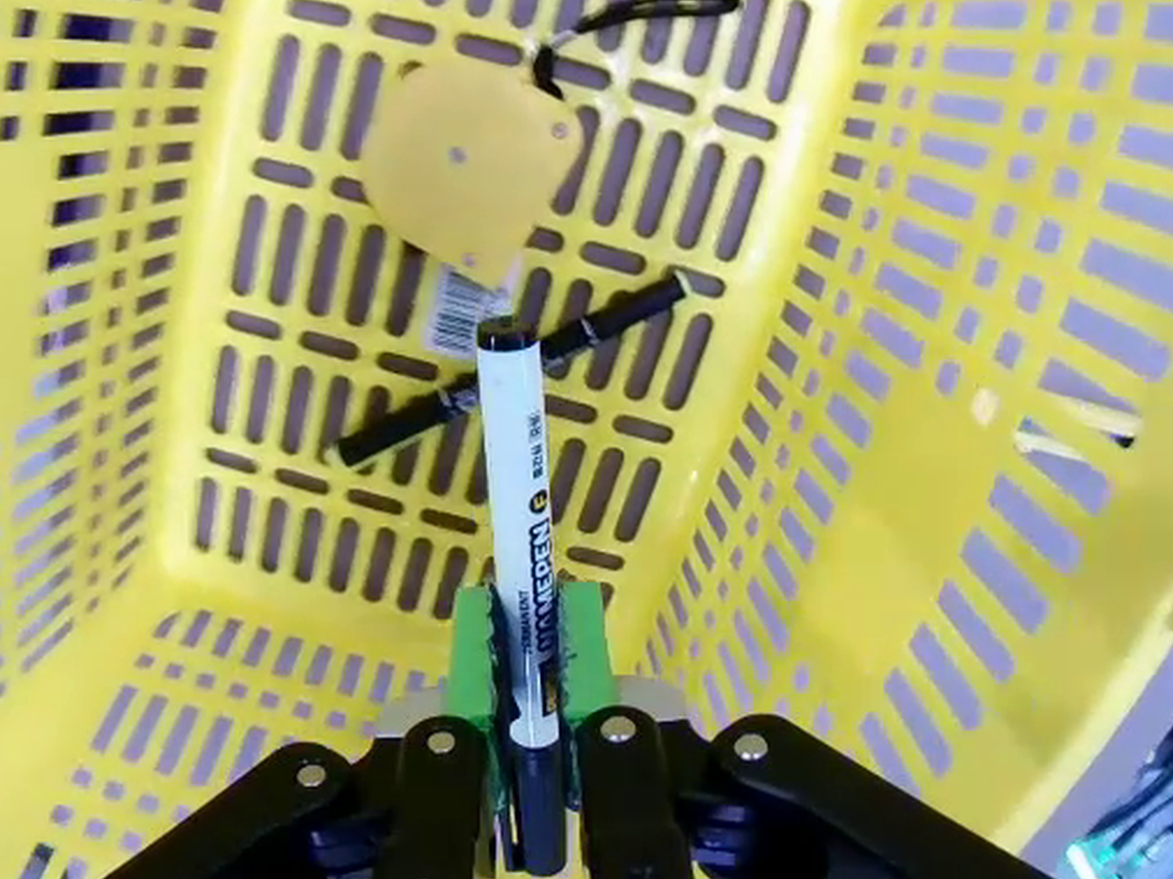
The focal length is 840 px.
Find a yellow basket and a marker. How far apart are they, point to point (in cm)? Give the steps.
Yellow basket: at (70, 279), depth ≈ 20.7 cm
Marker: at (508, 353), depth ≈ 12.3 cm
Gap across the image ≈ 11.5 cm
Depth gap = 20.7 − 12.3 = 8.4 cm
Straight-line distance = √(gap across the image² + depth gap²) = √(11.5² + 8.4²) = 14.2 cm
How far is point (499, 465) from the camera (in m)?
0.130
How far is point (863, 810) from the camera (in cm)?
8.3
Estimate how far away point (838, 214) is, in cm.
22.6
